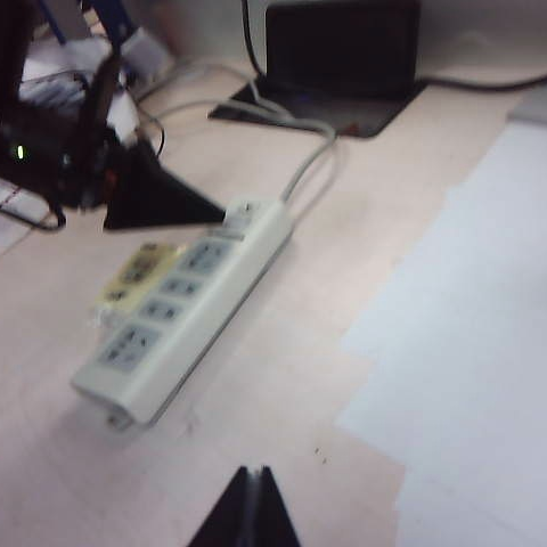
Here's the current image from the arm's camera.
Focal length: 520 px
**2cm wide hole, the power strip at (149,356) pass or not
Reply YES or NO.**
NO

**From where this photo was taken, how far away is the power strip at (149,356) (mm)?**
330mm

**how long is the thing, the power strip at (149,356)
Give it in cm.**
19.6cm

